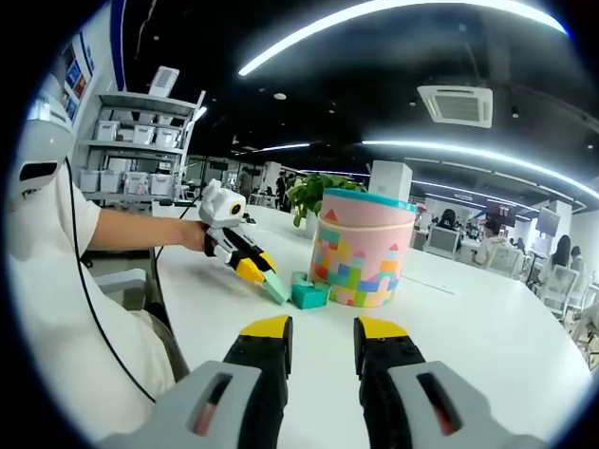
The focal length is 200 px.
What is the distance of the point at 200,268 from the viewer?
0.387m

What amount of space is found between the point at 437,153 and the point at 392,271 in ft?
15.801

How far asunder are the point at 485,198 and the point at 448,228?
152.78 inches

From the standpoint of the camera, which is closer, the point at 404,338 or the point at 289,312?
the point at 404,338

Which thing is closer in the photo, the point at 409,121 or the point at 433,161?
the point at 409,121

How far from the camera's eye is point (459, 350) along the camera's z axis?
0.184 metres

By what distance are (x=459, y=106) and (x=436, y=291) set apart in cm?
254.6

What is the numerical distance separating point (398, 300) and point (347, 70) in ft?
9.079

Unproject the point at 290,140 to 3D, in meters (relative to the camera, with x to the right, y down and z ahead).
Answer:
(-0.267, -2.346, 5.262)

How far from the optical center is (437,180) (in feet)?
15.749

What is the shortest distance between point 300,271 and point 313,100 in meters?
3.421

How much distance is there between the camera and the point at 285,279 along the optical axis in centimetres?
41.9

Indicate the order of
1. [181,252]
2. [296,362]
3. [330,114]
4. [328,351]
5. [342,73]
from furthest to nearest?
[330,114], [342,73], [181,252], [328,351], [296,362]

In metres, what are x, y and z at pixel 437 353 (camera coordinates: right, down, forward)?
(0.194, 0.187, 0.190)

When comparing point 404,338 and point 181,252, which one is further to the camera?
point 181,252

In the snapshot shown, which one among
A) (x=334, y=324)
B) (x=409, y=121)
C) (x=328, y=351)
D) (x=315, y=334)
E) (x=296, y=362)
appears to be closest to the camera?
(x=296, y=362)

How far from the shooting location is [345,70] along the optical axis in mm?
2019

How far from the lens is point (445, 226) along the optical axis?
87.56 inches

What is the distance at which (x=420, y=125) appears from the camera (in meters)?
2.740

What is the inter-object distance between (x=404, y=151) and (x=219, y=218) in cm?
506.9

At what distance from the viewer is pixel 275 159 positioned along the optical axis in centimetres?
557.2

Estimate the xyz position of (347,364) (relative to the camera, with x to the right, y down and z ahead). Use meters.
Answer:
(0.053, 0.164, 0.186)

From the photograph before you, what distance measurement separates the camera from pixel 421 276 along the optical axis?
1.795ft
